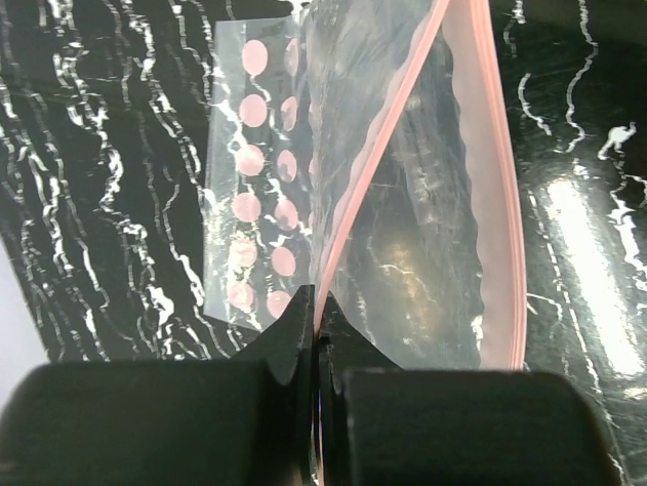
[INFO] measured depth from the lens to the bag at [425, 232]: 11.4 inches
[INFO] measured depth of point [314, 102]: 12.0 inches
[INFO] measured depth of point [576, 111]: 9.5 inches
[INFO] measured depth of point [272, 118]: 12.8 inches
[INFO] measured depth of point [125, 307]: 17.3 inches
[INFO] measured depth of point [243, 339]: 14.8 inches
